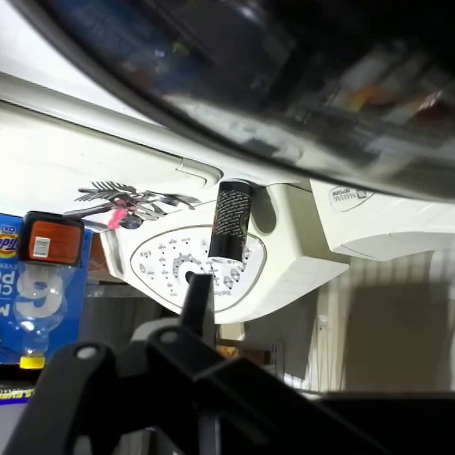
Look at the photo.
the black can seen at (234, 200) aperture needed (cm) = 3.8
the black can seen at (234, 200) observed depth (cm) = 52.4
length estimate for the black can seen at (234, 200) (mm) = 94
